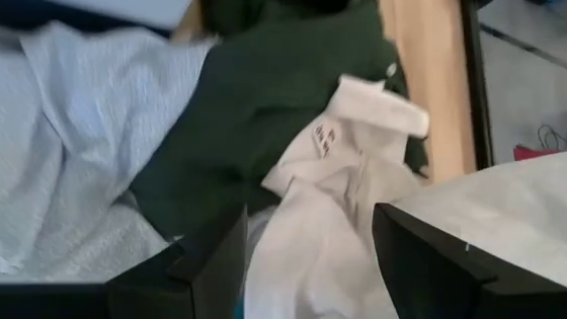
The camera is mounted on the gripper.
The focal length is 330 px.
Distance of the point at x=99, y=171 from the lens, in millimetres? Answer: Looks like 237 millimetres.
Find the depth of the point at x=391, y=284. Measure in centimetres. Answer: 9.2 centimetres from the camera.
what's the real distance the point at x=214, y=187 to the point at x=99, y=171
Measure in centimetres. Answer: Somewhere around 8.7 centimetres.
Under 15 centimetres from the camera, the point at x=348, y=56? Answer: nope
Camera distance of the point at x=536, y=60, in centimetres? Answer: 250.1 centimetres.
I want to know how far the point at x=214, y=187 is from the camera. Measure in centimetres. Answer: The point at x=214, y=187 sits about 27.9 centimetres away.
